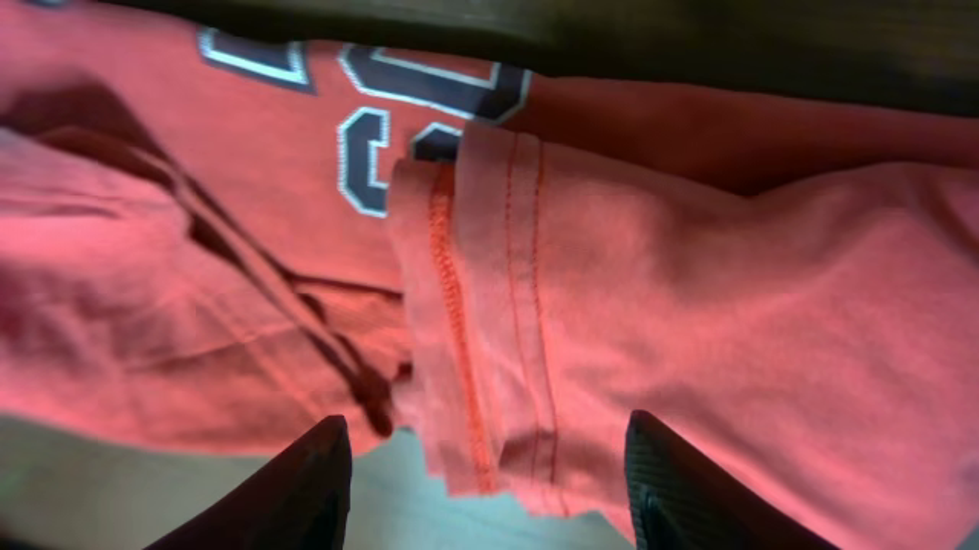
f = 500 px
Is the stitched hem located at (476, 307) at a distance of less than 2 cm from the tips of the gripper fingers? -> no
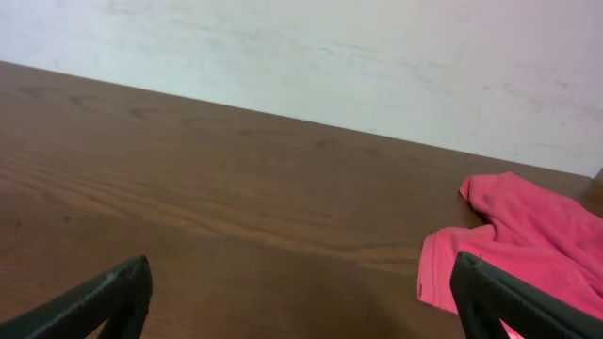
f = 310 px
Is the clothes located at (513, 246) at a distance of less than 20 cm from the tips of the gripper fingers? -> no
